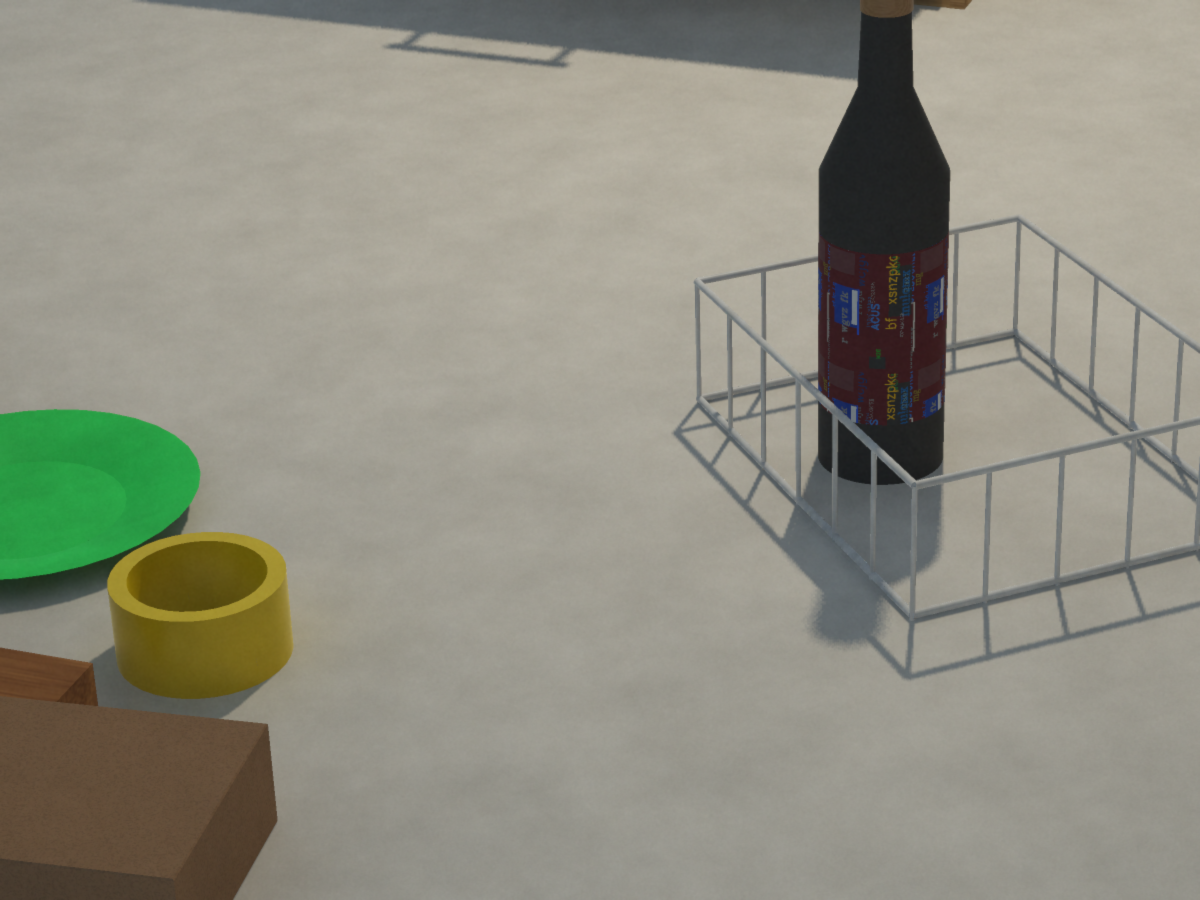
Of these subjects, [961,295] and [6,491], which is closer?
[6,491]

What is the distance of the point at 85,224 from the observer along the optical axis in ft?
7.047

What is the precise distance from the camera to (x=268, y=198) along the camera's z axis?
2.180 metres

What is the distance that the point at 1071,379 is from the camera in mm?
1868

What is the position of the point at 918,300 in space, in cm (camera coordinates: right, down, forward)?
(18.4, -8.6, 170.8)

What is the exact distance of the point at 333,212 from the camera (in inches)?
84.76

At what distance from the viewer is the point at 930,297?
1712 millimetres

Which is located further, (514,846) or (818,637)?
(818,637)

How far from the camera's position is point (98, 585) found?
168.4 cm

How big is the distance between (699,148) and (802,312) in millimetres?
303

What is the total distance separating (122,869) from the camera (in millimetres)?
1338

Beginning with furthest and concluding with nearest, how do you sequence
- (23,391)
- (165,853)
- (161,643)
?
(23,391), (161,643), (165,853)

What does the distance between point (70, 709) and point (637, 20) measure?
3.893 ft

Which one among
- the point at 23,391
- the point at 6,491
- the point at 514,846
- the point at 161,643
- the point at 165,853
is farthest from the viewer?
the point at 23,391

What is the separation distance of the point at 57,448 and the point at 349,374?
20.3 cm

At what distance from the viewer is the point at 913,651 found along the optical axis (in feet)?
5.225

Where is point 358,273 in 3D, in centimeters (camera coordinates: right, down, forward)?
(-16.8, -12.3, 205.6)

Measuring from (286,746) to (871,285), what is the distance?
438mm

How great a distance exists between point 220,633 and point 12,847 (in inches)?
9.05

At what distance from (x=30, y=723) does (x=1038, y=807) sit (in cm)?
49.8

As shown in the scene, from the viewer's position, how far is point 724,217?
6.961 ft

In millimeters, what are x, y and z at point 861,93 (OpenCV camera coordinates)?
(148, -202, 1676)
